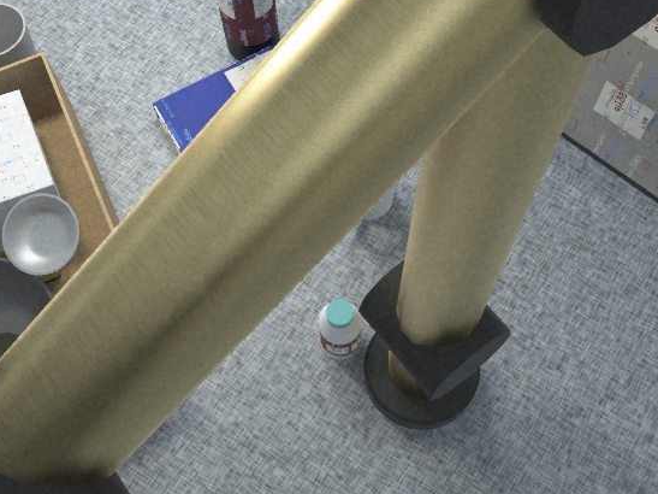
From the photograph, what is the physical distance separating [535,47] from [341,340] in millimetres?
599

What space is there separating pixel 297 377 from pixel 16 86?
0.518 meters

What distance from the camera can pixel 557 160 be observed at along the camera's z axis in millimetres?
1101

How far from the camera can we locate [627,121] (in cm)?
92.1

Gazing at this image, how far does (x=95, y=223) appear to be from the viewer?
1.078m

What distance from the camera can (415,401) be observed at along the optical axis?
0.941 meters

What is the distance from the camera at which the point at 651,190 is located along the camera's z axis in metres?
0.979

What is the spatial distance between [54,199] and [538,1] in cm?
75.1

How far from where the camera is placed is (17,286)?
1002 millimetres

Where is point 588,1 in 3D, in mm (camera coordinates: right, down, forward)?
(92, -87, 298)

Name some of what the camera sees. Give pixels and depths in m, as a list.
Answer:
- bottle (339,329): 0.925 m
- bowl (40,234): 0.971 m

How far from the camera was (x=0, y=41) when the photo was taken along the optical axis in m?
1.137

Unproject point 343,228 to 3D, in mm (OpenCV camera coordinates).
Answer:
(6, -8, 354)

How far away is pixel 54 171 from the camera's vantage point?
43.72 inches
